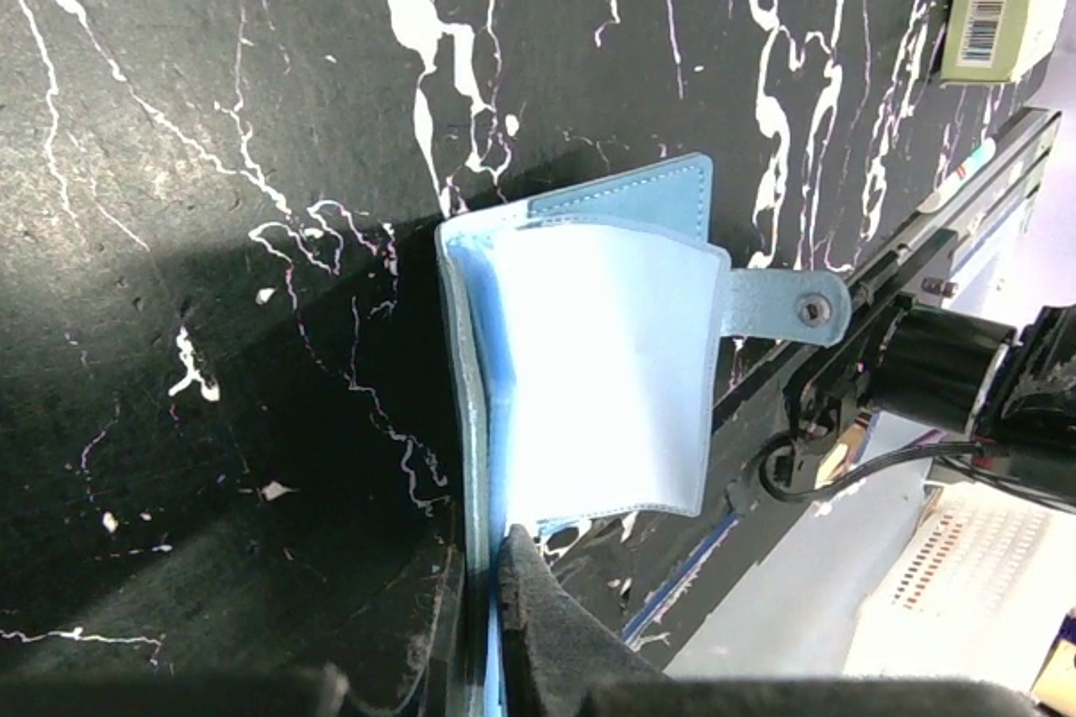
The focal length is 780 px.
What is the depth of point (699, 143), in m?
0.237
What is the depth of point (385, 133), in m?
0.153
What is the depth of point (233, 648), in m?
0.173
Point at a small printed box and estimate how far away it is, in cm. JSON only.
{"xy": [998, 58], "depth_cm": 34.4}
